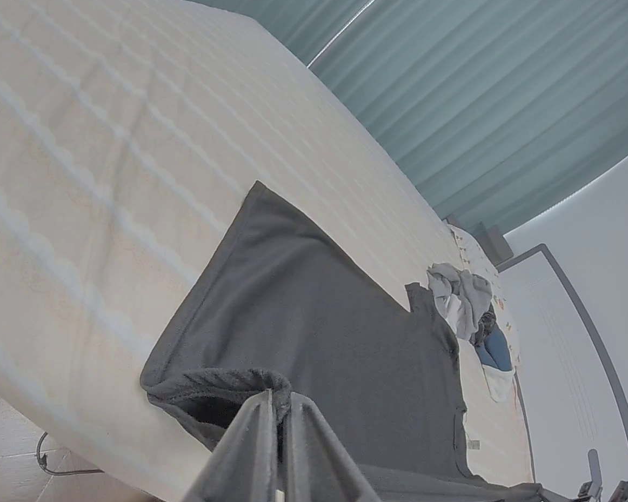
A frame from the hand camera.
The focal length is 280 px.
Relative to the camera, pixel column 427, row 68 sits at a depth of 1.36 m.
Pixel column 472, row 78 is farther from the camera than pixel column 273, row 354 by 1.08 m.
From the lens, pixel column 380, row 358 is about 0.39 m away.
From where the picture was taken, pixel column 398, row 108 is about 1.52 m away.
